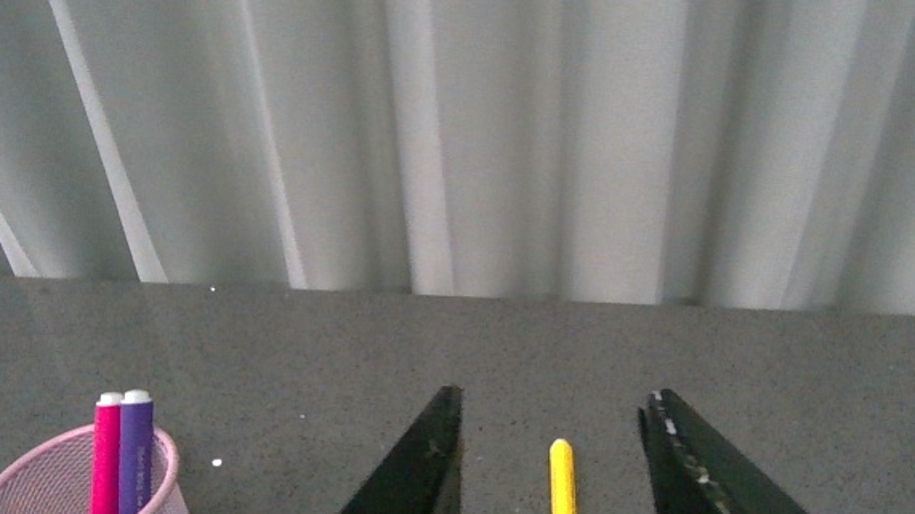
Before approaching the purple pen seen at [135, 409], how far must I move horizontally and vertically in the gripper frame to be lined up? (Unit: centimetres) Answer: 19 centimetres left / 16 centimetres down
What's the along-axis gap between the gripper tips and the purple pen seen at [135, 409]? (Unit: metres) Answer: 0.17 metres
